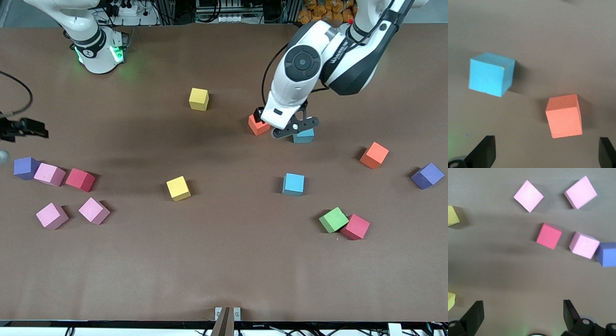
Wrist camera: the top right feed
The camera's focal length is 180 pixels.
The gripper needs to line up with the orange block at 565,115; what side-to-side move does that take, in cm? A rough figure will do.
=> Looks like 2 cm right.
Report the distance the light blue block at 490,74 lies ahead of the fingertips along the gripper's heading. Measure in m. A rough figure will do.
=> 0.15 m along the approach axis.
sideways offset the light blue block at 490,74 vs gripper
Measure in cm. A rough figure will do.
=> It's 11 cm left.
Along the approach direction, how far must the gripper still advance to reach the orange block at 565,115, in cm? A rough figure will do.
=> About 16 cm.
